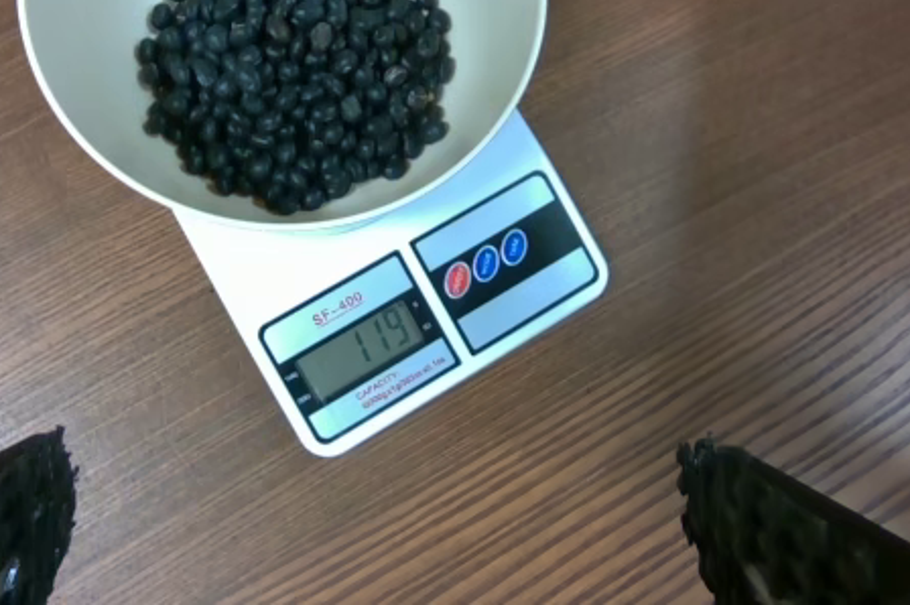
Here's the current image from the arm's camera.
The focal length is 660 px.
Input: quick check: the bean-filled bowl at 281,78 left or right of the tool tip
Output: Left
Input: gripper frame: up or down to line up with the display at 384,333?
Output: Down
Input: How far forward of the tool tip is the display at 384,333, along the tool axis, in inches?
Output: Roughly 6.4 inches
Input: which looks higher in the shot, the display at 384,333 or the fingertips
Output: The display at 384,333
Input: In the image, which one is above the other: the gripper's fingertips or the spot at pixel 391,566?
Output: The gripper's fingertips
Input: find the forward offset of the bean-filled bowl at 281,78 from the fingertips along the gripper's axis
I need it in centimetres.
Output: Roughly 18.5 centimetres
